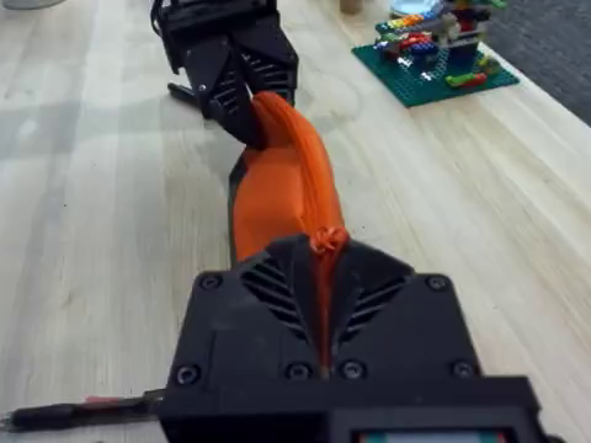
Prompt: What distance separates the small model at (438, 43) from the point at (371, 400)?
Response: Approx. 0.543 m

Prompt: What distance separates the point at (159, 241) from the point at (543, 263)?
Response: Approx. 0.314 m

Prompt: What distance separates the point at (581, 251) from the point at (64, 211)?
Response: Approx. 0.447 m

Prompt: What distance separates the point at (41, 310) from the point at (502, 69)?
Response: Approx. 0.565 m

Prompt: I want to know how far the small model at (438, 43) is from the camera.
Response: Approx. 0.547 m

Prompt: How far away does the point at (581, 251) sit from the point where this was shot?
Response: Approx. 0.354 m

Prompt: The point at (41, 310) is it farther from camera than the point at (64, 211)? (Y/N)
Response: N

